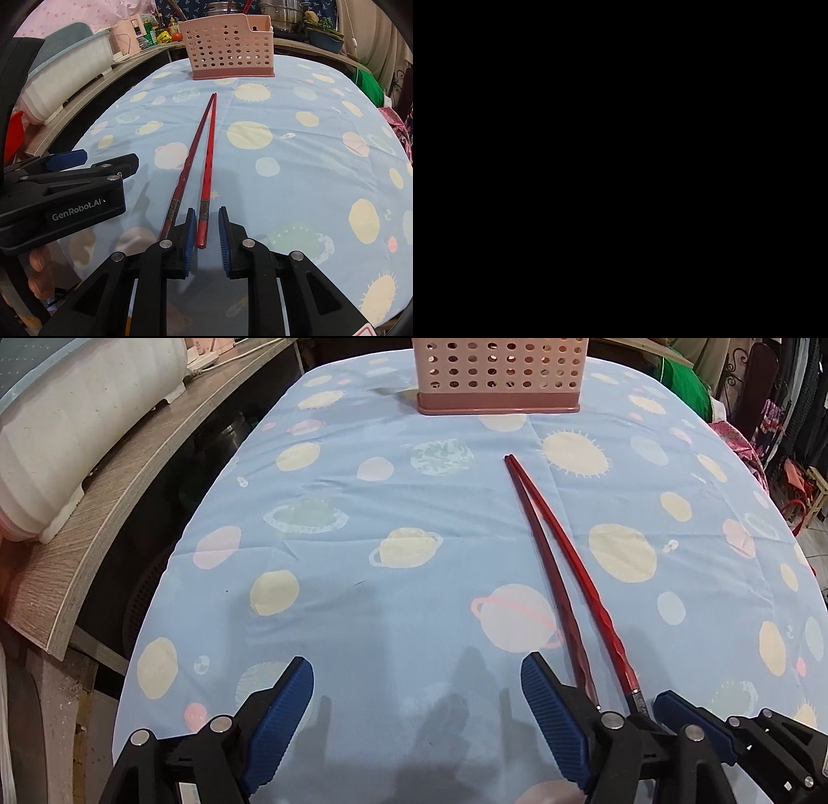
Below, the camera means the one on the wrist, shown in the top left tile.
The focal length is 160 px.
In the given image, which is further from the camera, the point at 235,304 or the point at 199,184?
the point at 199,184

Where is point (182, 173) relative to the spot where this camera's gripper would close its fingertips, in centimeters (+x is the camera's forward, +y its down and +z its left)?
(3.0, -3.7, 2.6)

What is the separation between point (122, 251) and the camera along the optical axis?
0.12 metres

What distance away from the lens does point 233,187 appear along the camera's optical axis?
14.2 centimetres

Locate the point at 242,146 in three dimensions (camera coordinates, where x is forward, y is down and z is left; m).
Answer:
(0.170, -0.030, -0.039)

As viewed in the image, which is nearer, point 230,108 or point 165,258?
point 165,258

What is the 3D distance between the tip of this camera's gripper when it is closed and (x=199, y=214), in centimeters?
0.9

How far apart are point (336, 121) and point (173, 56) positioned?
0.91 m

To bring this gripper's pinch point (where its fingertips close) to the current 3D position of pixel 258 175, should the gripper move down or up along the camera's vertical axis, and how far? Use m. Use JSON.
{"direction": "up", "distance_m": 0.035}

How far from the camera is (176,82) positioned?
12.92 inches

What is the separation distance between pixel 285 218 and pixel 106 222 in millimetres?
176

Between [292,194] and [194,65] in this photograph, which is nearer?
[292,194]

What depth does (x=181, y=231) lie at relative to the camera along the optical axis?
0.09 metres

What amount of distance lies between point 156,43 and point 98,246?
108.6 centimetres

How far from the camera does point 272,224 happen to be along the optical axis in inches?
4.55

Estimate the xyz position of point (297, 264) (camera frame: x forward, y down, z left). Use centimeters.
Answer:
(5.7, 4.2, -4.2)

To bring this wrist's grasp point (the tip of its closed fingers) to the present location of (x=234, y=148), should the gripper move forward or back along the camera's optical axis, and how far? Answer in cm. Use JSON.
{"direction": "forward", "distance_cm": 4.1}

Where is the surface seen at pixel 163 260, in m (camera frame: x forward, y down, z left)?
(0.066, 0.041, 0.021)

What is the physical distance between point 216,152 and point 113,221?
0.14 metres

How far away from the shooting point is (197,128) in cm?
20.3

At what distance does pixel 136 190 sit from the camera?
16.1cm

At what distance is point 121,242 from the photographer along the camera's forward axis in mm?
126

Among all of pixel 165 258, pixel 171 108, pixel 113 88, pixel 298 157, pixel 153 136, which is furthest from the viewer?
pixel 113 88

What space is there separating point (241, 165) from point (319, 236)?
100 mm

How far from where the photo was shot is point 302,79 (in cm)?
26.0

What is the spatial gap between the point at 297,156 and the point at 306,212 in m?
0.06

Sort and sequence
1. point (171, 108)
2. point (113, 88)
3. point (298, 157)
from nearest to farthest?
point (298, 157)
point (171, 108)
point (113, 88)
